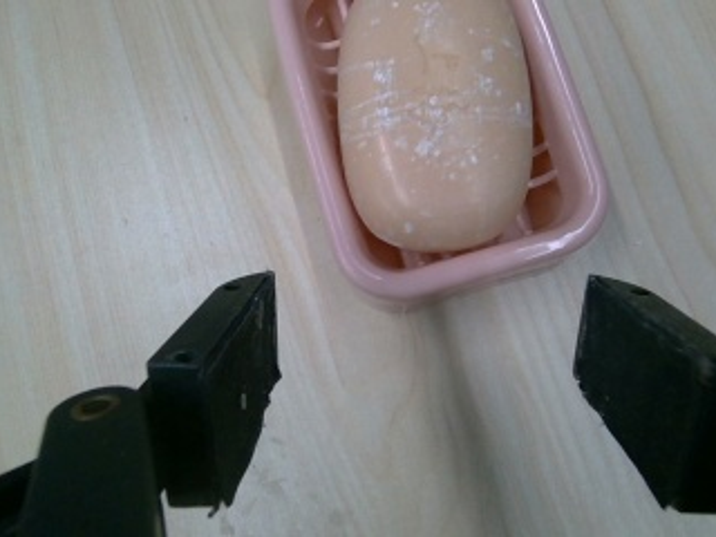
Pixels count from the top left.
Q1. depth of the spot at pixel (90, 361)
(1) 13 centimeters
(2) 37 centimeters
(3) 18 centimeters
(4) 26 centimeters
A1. 3

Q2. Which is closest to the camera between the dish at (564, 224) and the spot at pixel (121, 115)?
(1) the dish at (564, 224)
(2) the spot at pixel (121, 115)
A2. 1

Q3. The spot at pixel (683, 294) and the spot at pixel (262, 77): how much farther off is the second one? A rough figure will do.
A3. 3 centimeters

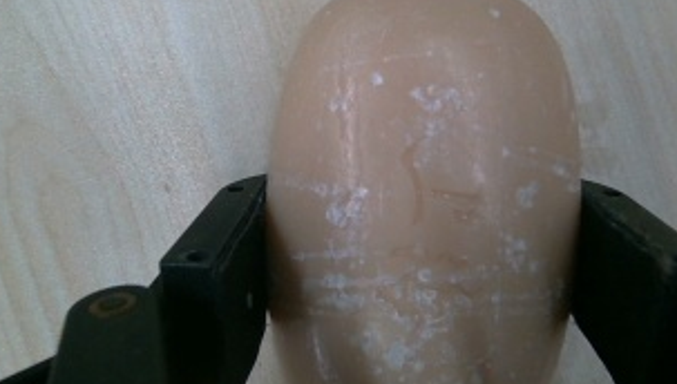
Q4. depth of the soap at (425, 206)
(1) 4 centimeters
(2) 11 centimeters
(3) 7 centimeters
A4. 3

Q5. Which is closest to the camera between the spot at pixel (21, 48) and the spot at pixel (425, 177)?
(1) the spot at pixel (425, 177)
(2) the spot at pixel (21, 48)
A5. 1

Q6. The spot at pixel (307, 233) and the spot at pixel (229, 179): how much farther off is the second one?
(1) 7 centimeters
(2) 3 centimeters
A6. 2

